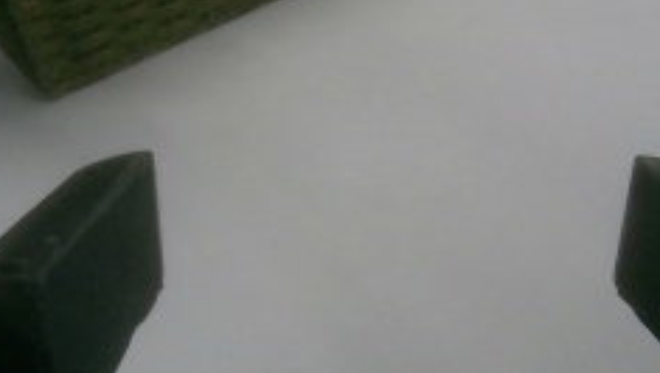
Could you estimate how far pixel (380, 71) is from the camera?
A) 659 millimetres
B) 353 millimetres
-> B
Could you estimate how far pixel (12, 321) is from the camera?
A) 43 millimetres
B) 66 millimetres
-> B
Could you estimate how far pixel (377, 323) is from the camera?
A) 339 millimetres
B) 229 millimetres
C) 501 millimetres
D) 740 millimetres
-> B
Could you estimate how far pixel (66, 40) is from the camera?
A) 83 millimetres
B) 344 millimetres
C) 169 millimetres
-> B
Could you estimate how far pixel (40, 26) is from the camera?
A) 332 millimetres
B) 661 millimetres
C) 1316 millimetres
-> A
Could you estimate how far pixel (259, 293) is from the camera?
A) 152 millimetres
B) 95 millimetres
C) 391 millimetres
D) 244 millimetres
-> D
